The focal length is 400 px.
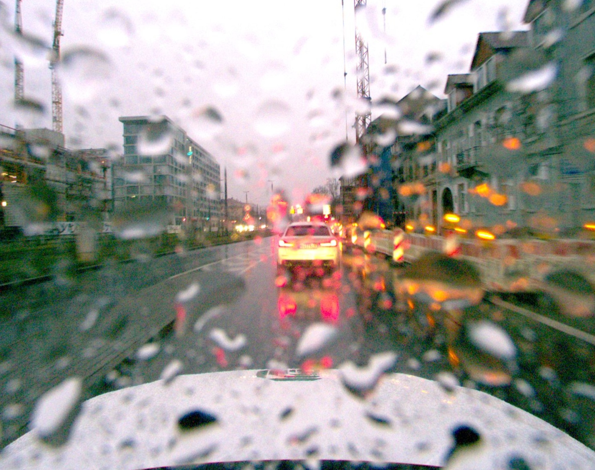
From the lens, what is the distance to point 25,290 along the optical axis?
9.30 metres

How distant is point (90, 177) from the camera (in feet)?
54.6

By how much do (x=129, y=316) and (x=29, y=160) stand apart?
77822 mm

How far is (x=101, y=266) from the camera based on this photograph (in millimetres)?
12660

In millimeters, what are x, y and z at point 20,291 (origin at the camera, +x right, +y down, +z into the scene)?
(-6901, 1363, 9608)

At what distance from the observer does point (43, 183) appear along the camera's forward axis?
2662 inches

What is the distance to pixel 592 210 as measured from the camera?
51.3ft

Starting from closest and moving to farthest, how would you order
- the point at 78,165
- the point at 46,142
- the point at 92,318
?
the point at 92,318 < the point at 78,165 < the point at 46,142

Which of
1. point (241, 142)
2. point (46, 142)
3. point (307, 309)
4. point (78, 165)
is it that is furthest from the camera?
point (46, 142)

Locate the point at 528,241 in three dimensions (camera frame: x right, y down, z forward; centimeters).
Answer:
(442, 11, 785)

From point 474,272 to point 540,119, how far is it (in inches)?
535

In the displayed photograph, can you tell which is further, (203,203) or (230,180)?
(203,203)

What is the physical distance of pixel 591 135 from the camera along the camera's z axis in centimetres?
1523

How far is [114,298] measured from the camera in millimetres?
7021

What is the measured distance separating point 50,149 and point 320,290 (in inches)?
2953

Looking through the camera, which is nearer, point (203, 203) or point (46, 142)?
point (203, 203)

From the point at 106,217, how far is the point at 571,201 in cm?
7735

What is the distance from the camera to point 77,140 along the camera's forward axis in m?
15.8

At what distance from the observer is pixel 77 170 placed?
1639cm

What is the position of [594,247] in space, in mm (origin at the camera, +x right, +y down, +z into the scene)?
(5459, 206, 7576)

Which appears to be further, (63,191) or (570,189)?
(63,191)

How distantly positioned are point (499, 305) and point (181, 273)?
24.9 ft

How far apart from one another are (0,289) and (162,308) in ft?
17.0
